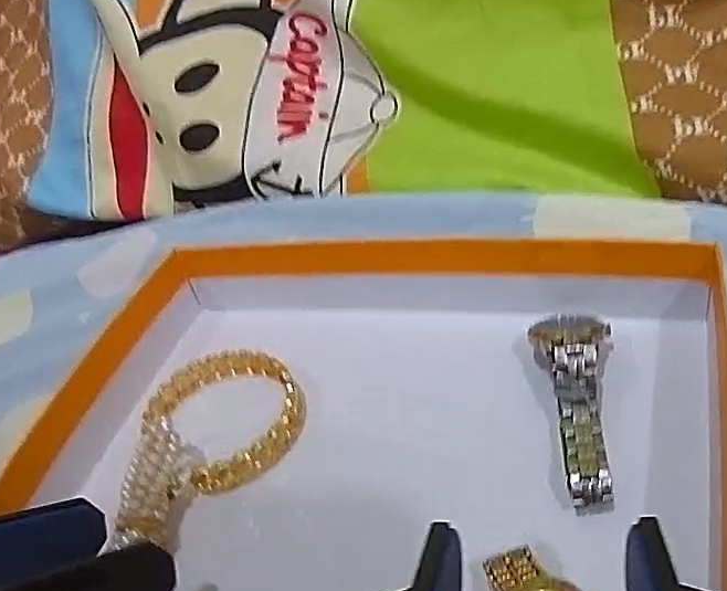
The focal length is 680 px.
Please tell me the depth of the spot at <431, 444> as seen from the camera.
Around 19.5 cm.

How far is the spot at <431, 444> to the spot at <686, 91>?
Looks like 22.1 cm.

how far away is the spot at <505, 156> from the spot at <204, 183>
Looks like 17.1 cm.

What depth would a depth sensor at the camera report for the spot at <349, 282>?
Its depth is about 24.9 cm.

